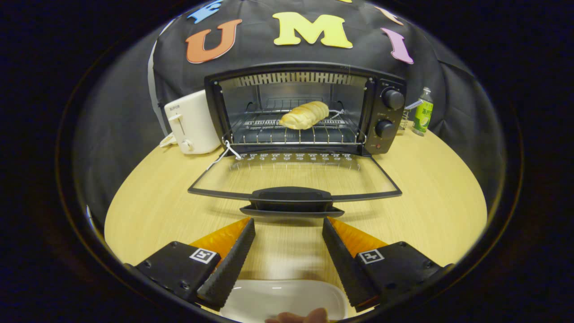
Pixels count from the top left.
**Compute the depth of the white toaster at (192, 122) in camera coordinates. Measure in millimeters. Roughly is fine.**
221 millimeters.

**Would you say pixel (193, 251) is behind pixel (338, 229), depth-wise, from the camera's view?**
Nope.

**How far do you reckon the white toaster at (192, 122) is from pixel (193, 251), in millimeters? Roughly is fine.**
262 millimeters.

**Pixel (304, 176) is how far from the camera, in millimeters? Roughly is fine.**
221 millimeters.

**What's the distance to pixel (171, 184) from the camera position, in millimeters? Roughly is fine.**
205 millimeters.

**quick q: pixel (238, 63) farther from cam than pixel (263, 267)?**
Yep.

